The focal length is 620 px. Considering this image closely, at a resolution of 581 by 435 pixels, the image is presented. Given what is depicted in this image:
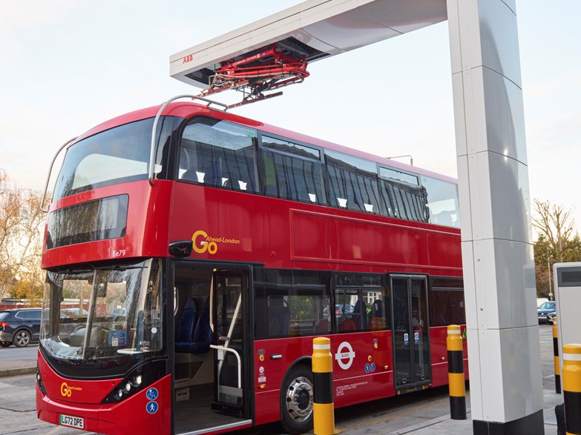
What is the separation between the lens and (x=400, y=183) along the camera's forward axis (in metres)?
11.5

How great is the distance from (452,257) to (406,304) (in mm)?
2047

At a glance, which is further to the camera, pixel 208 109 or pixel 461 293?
pixel 461 293

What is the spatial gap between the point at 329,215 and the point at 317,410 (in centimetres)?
388

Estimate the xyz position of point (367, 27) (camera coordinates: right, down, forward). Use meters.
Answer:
(0.99, -2.44, 7.95)

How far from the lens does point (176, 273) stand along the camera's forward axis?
916 centimetres

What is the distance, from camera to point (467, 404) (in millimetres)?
10861

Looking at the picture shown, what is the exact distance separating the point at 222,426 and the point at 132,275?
214 cm

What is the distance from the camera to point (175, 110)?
24.9ft

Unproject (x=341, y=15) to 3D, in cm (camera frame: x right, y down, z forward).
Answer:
(63, -249, 758)

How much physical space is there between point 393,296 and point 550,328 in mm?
27150

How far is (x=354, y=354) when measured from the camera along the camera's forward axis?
9700 mm

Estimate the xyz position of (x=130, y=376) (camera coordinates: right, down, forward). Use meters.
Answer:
(-1.76, 1.76, 6.77)

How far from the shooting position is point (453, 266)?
491 inches

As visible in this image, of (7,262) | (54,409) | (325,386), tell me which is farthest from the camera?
(7,262)

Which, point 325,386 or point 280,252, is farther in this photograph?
point 280,252

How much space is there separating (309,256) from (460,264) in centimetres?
480

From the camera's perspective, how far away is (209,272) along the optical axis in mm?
8546

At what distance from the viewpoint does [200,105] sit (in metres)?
8.04

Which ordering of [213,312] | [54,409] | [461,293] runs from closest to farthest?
[54,409], [213,312], [461,293]

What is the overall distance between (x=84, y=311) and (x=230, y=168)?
257cm

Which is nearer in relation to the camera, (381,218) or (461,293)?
(381,218)

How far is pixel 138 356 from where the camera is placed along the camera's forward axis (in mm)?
6800
